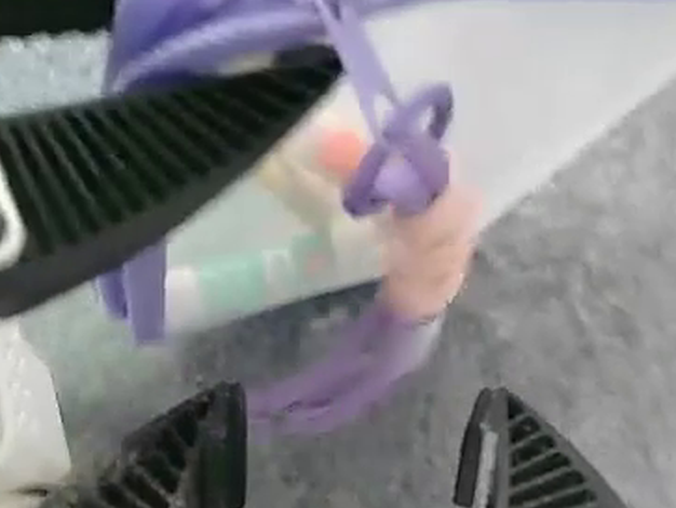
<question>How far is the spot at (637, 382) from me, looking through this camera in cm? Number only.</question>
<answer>32.0</answer>
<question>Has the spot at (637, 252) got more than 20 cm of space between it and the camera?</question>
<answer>yes</answer>
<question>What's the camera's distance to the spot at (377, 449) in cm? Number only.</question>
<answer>30.4</answer>
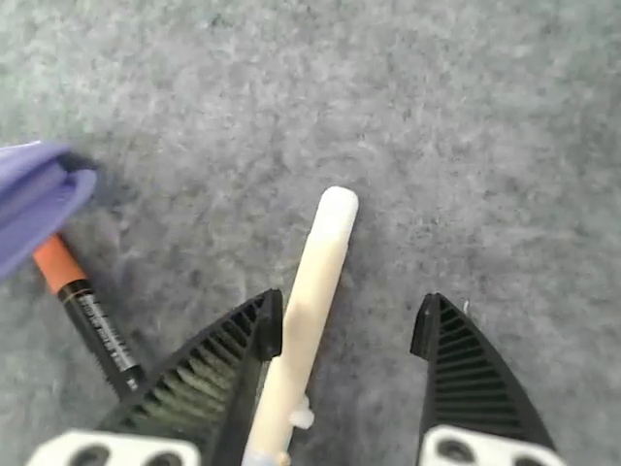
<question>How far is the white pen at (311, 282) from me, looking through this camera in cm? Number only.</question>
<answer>12.9</answer>
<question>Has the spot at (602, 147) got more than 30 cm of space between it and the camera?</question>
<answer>no</answer>
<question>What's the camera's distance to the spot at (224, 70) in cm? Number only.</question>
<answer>14.8</answer>
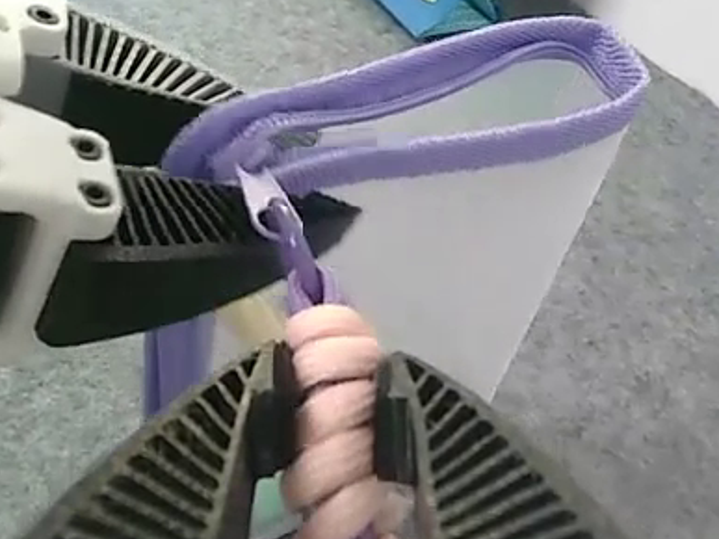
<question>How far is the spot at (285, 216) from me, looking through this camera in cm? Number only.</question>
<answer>17.8</answer>
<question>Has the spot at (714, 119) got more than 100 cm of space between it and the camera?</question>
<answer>no</answer>
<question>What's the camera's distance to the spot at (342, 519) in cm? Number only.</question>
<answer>13.4</answer>
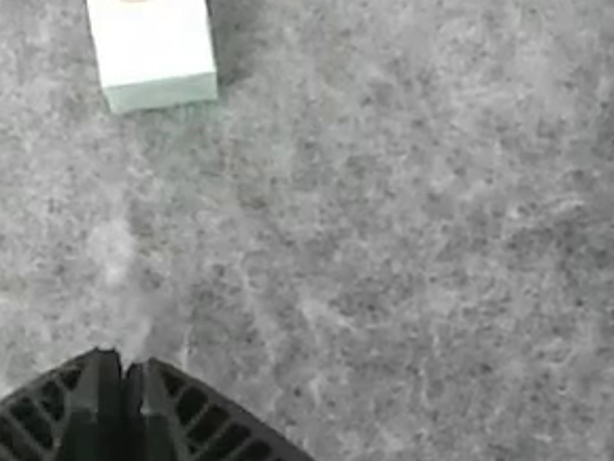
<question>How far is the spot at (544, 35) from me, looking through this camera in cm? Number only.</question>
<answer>14.8</answer>
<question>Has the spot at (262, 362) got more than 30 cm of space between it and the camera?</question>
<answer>no</answer>
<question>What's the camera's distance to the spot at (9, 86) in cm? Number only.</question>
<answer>13.9</answer>
